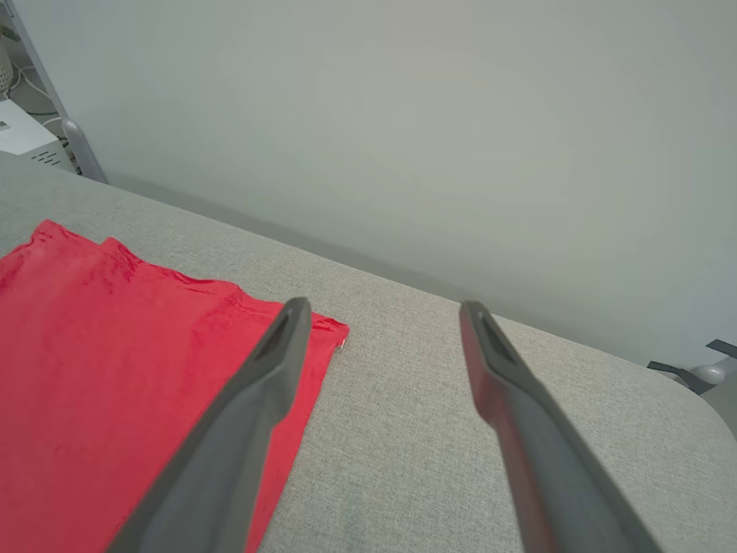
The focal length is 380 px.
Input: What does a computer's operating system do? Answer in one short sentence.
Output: It manages the computer's hardware and lets other programs run on it.
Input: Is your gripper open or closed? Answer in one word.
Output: Open
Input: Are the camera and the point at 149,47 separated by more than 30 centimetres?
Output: Yes
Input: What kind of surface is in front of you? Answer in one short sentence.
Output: It is a flat, light grey surface with a fine woven-looking texture.
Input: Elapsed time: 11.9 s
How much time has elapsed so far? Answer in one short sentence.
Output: 11.9 seconds have elapsed.
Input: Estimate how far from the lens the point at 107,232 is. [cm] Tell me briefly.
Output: Approximately 38.0 centimetres.
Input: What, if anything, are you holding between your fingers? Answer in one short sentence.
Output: I'm not holding anything between my fingers.
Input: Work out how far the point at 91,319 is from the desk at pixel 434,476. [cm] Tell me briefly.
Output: 30.2 centimetres
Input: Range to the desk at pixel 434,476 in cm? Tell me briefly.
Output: The depth is 27.4 centimetres.
